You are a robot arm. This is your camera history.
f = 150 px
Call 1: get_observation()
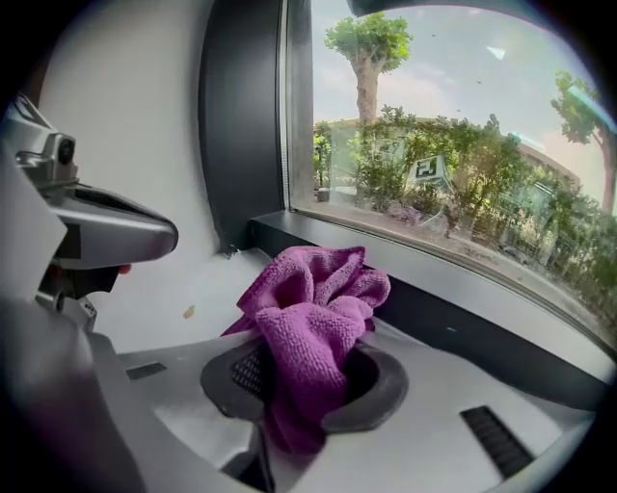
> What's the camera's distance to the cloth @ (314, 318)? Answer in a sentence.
The picture puts the cloth @ (314, 318) at a depth of 6.8 centimeters.
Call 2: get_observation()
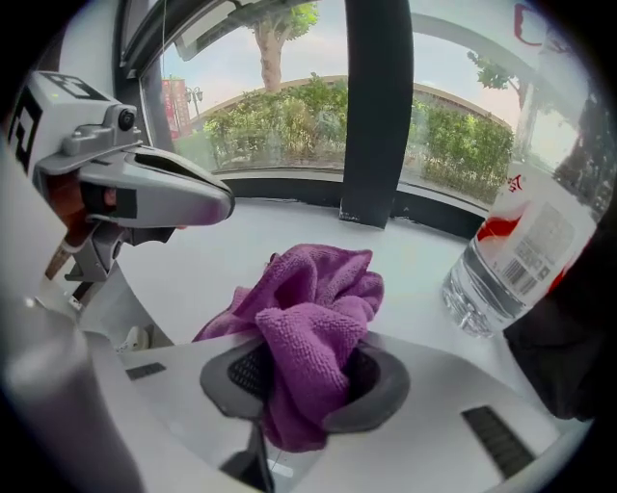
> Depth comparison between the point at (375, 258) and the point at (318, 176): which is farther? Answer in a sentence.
Of the point at (375, 258) and the point at (318, 176), the camera is farther from the point at (318, 176).
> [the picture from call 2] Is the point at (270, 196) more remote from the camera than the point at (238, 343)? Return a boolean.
True
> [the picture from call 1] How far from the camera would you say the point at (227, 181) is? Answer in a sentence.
Along the camera's viewing axis, the point at (227, 181) is 17.3 centimeters out.
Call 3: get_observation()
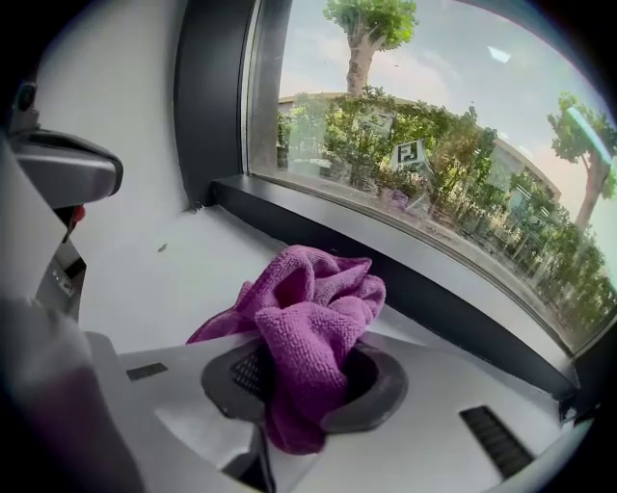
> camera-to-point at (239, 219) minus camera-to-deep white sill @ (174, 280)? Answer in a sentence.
The depth gap between the deep white sill @ (174, 280) and the farther point at (239, 219) is 10.6 centimeters.
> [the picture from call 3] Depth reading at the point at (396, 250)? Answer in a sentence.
The camera's distance to the point at (396, 250) comes out to 12.5 centimeters.
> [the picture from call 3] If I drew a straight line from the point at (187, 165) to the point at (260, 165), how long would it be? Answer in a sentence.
The 3D distance between the point at (187, 165) and the point at (260, 165) comes to 14.2 centimeters.
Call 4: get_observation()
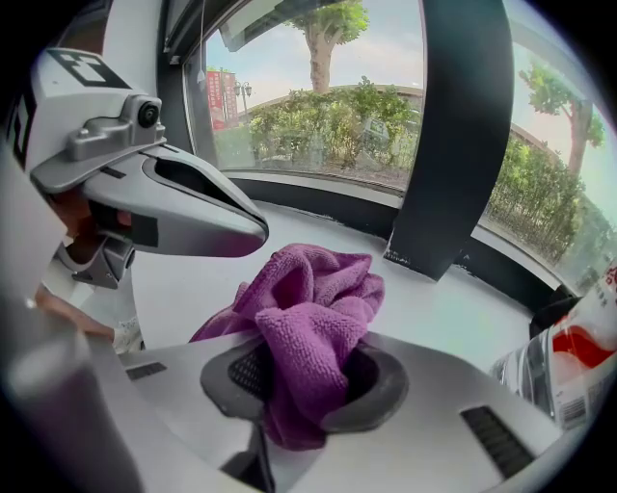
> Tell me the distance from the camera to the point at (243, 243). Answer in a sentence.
The point at (243, 243) has a depth from the camera of 7.9 centimeters.
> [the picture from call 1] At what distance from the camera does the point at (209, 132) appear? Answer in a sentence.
The point at (209, 132) has a depth from the camera of 13.0 centimeters.
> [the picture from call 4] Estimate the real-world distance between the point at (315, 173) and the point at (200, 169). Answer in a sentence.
The distance separating the point at (315, 173) and the point at (200, 169) is roughly 26.2 centimeters.
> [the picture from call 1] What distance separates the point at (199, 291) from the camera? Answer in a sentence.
The point at (199, 291) is at a depth of 15.7 centimeters.
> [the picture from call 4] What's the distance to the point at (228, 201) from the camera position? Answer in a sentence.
The point at (228, 201) is at a depth of 8.5 centimeters.
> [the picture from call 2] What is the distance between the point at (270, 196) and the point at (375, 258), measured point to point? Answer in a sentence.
The real-world distance between the point at (270, 196) and the point at (375, 258) is approximately 24.5 centimeters.
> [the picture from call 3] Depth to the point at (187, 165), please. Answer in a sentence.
In camera coordinates, the point at (187, 165) has a depth of 18.6 centimeters.
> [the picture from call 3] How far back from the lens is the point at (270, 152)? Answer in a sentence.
The picture puts the point at (270, 152) at a depth of 24.8 centimeters.
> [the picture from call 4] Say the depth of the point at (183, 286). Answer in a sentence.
The picture puts the point at (183, 286) at a depth of 15.0 centimeters.
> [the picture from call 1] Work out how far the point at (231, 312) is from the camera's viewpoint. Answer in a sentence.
The distance between the lens and the point at (231, 312) is 13.6 centimeters.
